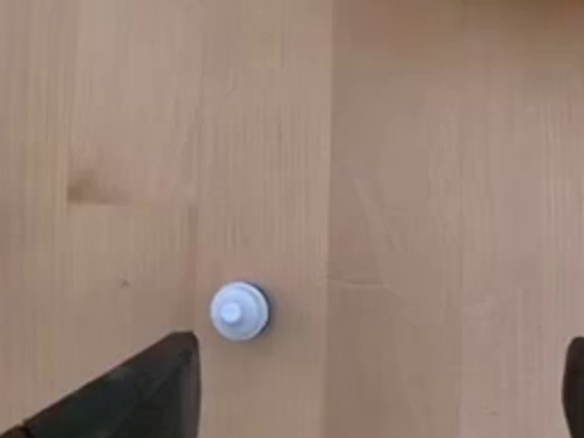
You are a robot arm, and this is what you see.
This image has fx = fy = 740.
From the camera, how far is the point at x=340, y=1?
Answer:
27.5 centimeters
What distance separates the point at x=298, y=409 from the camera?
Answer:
25.7 centimeters
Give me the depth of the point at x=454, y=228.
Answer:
26.2 centimeters
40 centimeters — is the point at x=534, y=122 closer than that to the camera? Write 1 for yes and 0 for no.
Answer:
1
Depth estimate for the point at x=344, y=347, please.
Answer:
25.9 centimeters
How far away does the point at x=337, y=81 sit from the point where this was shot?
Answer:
27.1 centimeters
